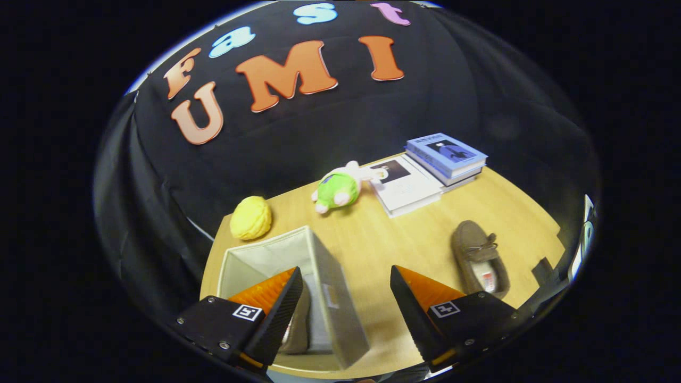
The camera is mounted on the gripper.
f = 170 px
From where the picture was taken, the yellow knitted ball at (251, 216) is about 49.1 cm away.
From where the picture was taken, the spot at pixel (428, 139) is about 56.2 cm away.
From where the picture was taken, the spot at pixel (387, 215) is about 45.9 cm away.
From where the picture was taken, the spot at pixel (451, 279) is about 26.7 cm away.
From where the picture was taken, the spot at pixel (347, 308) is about 23.1 cm away.
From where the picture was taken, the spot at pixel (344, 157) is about 76.9 cm away.
